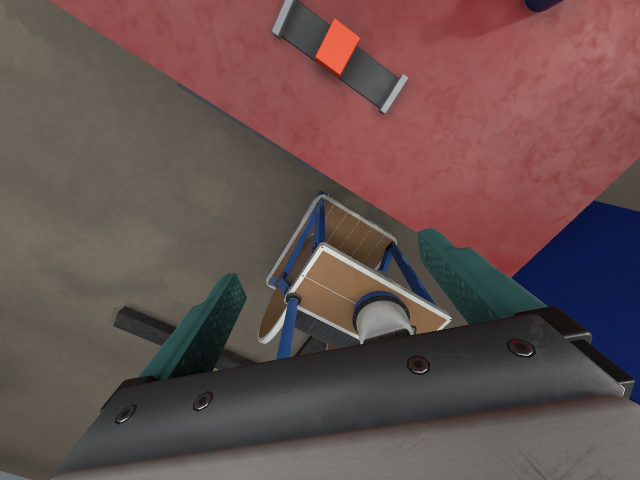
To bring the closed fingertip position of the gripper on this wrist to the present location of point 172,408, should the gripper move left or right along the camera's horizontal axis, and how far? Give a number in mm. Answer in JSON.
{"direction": "left", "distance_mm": 39}

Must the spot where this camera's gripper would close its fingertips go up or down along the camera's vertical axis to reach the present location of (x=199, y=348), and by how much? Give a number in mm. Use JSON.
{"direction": "down", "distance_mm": 30}

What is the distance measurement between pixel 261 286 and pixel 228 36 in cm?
154.2

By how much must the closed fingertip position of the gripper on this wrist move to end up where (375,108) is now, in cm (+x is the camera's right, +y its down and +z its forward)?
(9.7, -25.7, 30.3)

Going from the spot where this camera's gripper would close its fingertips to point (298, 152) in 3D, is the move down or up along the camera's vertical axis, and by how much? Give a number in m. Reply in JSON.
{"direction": "up", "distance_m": 0.187}

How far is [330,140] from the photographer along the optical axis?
47.7 centimetres

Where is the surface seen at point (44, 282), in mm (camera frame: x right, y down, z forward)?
(-1983, 306, 1790)

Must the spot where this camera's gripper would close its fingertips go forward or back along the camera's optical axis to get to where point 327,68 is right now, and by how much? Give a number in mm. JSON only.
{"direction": "forward", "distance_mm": 261}

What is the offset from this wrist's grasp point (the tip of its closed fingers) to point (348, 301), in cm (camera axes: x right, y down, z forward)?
(8.9, 18.5, 66.1)

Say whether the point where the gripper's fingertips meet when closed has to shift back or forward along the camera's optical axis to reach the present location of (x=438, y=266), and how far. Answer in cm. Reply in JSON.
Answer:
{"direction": "back", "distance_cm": 3.3}

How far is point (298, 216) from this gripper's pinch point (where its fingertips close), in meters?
1.44

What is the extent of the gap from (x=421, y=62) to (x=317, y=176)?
1.07 metres

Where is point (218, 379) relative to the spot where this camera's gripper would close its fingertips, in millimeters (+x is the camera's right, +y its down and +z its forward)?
(-30, 20, -88)

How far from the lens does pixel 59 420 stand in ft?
7.89

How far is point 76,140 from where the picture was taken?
1414mm

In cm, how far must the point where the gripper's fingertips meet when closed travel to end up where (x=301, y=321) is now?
101.2

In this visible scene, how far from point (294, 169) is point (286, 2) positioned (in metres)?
1.08

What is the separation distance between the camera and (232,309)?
5.46 inches

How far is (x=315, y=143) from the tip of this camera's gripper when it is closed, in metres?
0.39

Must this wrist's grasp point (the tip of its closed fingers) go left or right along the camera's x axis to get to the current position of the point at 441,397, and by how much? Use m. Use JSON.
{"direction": "right", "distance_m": 0.019}
